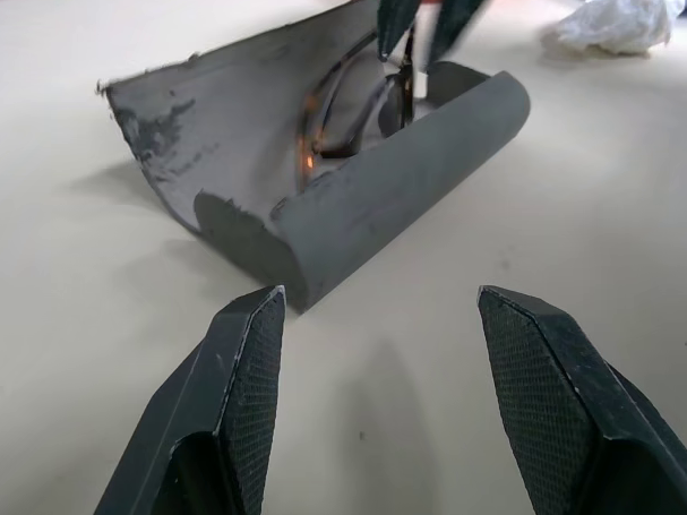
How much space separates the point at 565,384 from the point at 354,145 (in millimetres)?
160

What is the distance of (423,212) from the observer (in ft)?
0.575

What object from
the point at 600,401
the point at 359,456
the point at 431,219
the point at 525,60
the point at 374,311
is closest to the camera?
the point at 600,401

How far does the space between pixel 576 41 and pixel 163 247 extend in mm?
290

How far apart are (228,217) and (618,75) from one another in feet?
0.873

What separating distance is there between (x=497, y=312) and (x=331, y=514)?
0.194ft

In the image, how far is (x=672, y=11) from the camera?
28.7 cm

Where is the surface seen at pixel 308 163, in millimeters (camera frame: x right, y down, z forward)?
(-16, -42, 200)

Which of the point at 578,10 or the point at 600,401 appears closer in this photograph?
the point at 600,401

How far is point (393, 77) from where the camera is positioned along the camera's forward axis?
21.9 cm

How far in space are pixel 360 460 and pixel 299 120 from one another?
153 millimetres

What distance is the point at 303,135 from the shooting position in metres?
0.207

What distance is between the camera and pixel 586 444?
6.0 centimetres

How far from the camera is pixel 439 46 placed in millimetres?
172

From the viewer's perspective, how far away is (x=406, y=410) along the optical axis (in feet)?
0.389

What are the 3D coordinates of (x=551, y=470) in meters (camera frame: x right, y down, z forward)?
(0.032, 0.033, 0.069)

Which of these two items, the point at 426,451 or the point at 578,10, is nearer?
the point at 426,451

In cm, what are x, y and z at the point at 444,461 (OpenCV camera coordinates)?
(2.5, 5.0, 10.8)

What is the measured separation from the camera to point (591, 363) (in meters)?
0.067

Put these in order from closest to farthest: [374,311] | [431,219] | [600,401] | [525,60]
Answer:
[600,401]
[374,311]
[431,219]
[525,60]

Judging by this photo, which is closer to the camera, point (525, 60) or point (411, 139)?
point (411, 139)

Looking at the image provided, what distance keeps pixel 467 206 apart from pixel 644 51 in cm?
22.8

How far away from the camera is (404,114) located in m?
0.216
